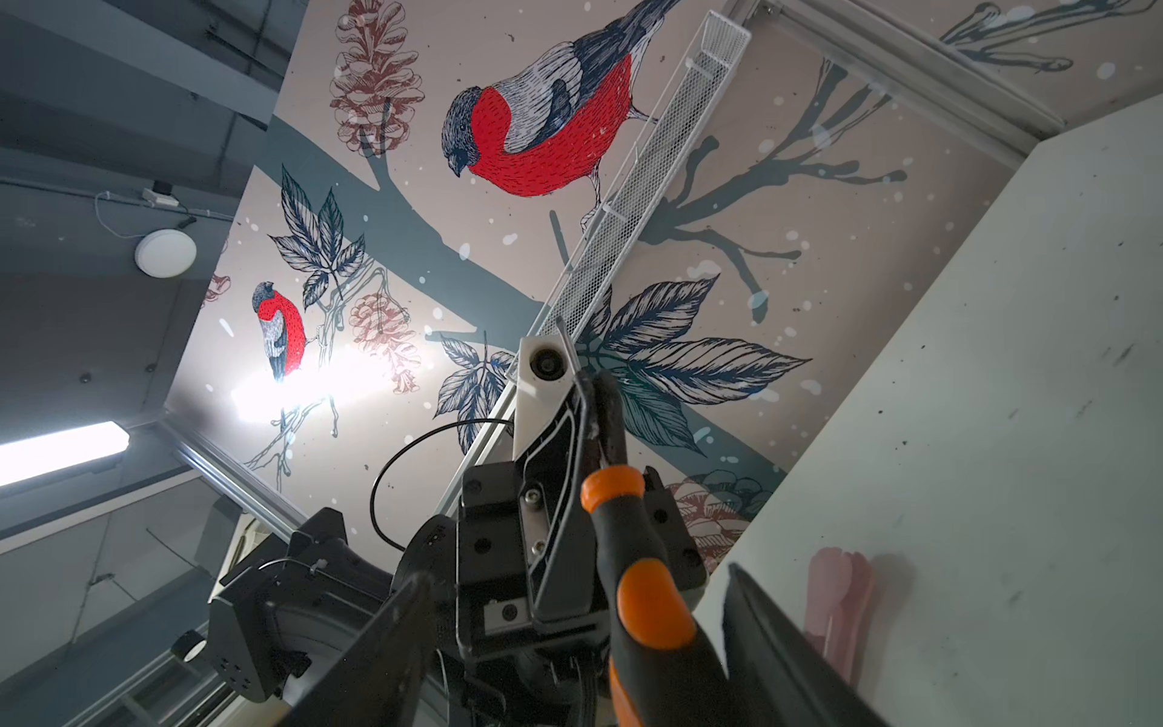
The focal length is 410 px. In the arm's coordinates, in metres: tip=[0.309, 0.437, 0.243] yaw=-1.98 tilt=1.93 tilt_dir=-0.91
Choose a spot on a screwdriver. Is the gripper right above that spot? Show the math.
Screwdriver: at (647, 610)
Spot straight below the gripper: (617, 627)
Offset right in the image ~ 0.007 m
Offset up in the image ~ -0.001 m
Image right, in the arm's axes = (cos(yaw), sin(yaw)) = (cos(-1.98), sin(-1.98)) = (-0.398, -0.917)
Image up, in the arm's axes = (-sin(yaw), cos(yaw)) = (0.917, -0.398)
Move = offset right * image right + offset up * image up = 0.007 * (-0.398, -0.917) + (-0.001) * (0.917, -0.398) = (-0.004, -0.006) m
Target = tip + move = (0.309, 0.437) + (-0.004, -0.006) = (0.305, 0.431) m
Distance to move = sqrt((-0.004)**2 + (-0.006)**2) = 0.007 m
Lined up (within 0.02 m)? 0.007 < 0.02, so yes
